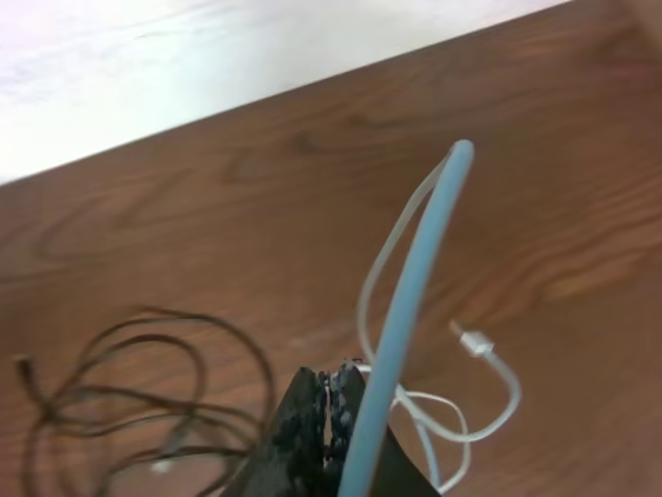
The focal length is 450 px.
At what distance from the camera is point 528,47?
57.7 centimetres

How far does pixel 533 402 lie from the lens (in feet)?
1.444

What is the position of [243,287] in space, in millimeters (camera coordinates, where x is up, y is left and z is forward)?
(-43, 97, 493)

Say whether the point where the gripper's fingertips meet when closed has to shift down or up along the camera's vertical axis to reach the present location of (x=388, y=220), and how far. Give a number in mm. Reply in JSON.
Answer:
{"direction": "up", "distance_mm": 67}

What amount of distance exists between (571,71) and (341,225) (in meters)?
0.352

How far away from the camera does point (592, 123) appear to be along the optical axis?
537 mm

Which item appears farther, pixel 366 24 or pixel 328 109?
pixel 328 109

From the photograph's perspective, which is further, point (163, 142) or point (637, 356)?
point (163, 142)

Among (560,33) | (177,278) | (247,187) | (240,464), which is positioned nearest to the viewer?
(240,464)

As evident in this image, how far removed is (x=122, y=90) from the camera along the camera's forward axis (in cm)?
48.2

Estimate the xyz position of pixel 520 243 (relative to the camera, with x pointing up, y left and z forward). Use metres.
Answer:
(0.005, -0.206, 0.493)

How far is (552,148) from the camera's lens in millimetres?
529

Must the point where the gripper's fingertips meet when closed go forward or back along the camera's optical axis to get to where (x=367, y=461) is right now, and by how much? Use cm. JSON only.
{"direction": "back", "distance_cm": 3.2}

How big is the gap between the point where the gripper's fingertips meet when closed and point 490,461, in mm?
400

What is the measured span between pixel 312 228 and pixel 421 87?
0.231 metres

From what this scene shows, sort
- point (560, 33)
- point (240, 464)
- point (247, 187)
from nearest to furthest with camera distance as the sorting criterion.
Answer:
point (240, 464) < point (247, 187) < point (560, 33)

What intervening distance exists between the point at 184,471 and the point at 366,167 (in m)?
0.379

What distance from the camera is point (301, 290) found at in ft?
1.601

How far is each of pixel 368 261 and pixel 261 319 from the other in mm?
133

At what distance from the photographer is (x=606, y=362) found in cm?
44.9

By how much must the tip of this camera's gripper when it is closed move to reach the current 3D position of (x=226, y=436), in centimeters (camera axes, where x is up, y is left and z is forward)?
(-15.3, 10.1, 34.8)

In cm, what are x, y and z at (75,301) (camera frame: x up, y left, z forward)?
(-6.0, 29.1, 49.7)

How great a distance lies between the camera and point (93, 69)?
1.465ft

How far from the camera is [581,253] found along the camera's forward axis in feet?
1.594

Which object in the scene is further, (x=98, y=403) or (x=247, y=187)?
(x=247, y=187)

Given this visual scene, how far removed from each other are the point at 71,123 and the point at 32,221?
0.133 metres

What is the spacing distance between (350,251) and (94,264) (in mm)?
298
